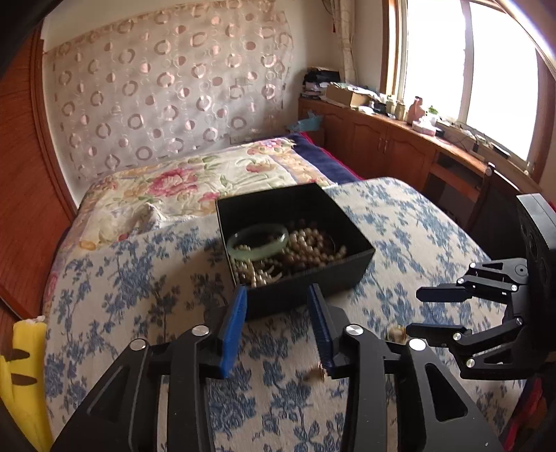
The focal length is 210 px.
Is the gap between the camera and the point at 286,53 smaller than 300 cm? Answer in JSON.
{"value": true}
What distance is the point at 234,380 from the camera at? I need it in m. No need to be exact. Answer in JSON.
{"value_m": 0.15}
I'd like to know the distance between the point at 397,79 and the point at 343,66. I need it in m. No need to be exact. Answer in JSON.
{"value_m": 0.52}
